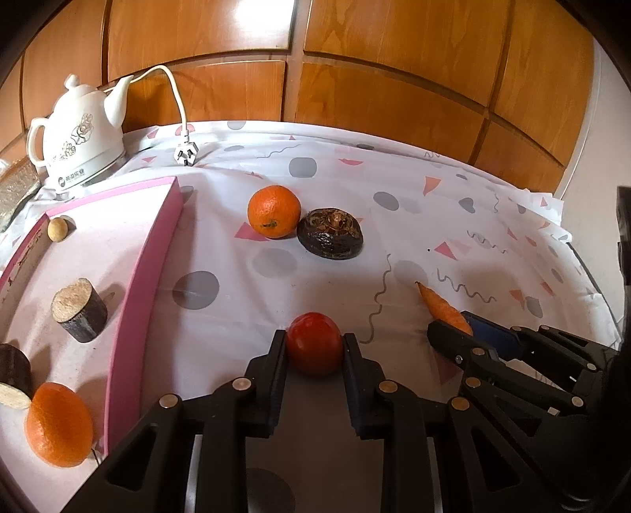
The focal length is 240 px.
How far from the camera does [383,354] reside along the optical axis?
0.410 feet

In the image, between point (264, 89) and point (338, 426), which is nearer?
point (338, 426)

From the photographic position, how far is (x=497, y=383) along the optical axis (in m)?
0.07

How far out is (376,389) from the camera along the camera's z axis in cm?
7.5

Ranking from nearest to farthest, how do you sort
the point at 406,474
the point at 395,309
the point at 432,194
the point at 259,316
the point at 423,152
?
the point at 406,474, the point at 259,316, the point at 395,309, the point at 432,194, the point at 423,152

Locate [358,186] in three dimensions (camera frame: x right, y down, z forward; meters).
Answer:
(0.051, -0.100, 0.257)

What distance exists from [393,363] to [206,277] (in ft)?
0.40

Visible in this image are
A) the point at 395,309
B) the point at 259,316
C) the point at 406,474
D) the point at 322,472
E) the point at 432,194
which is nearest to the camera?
the point at 406,474

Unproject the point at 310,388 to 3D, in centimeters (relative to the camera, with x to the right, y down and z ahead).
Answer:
(-0.1, 5.3, 10.6)

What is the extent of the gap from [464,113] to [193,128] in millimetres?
482

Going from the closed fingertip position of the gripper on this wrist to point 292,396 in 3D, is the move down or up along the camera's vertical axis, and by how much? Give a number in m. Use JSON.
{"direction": "down", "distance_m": 0.021}

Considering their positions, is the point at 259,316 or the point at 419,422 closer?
the point at 419,422

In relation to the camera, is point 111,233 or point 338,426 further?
point 111,233

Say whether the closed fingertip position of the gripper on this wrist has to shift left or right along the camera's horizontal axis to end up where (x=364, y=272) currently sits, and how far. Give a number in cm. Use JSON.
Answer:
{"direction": "right", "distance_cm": 3.7}

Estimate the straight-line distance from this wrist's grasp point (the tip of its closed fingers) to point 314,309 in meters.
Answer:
0.02

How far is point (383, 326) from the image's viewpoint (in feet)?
0.45

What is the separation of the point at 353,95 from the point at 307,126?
0.326ft

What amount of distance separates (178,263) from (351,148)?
302mm

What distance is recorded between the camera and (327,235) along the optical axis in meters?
0.16

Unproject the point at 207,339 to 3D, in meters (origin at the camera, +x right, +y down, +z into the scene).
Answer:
(-0.054, 0.033, 0.113)

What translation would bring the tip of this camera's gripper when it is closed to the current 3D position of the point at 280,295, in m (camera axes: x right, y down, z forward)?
(-0.019, -0.023, 0.011)

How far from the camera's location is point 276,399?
0.08 m

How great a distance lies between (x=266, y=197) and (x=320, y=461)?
157mm

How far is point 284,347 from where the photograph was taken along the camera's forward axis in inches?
4.09

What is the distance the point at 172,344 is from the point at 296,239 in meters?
0.11

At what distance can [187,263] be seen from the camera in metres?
0.14

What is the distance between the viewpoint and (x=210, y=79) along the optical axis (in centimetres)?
27.3
